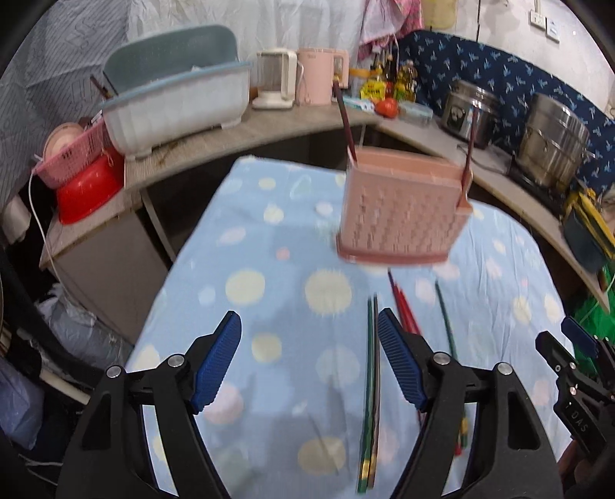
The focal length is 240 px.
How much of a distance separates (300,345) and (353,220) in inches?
6.47

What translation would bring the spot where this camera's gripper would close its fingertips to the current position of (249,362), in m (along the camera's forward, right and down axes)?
(0.099, -0.063, 0.088)

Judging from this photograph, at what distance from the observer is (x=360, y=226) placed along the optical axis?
0.989 feet

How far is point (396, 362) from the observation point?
0.087 metres

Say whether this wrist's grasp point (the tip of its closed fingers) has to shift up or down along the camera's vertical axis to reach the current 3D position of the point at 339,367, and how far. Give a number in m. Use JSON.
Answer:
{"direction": "down", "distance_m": 0.094}

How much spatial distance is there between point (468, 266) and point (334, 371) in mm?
282

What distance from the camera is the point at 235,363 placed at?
227 mm

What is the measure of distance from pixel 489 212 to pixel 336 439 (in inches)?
21.01

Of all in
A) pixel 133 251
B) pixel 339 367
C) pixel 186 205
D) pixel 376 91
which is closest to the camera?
pixel 339 367

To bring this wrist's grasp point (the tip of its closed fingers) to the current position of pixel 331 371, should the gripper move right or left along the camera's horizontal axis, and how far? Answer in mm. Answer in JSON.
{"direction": "right", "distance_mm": 25}

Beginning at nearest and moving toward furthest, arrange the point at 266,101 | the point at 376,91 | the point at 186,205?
the point at 266,101 → the point at 186,205 → the point at 376,91

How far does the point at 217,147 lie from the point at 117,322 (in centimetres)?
66.1

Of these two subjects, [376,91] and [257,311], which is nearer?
[257,311]

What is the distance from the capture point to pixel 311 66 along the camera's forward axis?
65.4 cm

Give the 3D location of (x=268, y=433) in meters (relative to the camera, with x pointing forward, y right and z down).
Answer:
(0.178, -0.039, 0.180)

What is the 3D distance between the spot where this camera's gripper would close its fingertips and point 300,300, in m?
0.162

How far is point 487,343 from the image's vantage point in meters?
0.239

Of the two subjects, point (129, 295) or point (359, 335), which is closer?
point (359, 335)

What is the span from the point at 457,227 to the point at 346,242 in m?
0.165

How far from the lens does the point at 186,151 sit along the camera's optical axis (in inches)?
18.11

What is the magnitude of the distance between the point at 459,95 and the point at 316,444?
1116 mm

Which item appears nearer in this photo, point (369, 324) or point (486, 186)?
point (369, 324)

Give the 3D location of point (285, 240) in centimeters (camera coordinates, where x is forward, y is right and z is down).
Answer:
(35.7, -3.4, -1.4)

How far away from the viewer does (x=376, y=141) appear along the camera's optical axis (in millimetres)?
880

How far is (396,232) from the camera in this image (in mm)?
295

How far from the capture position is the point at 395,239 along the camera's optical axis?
0.304m

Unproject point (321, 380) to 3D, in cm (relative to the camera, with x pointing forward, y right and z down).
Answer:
(22.3, 1.5, 13.9)
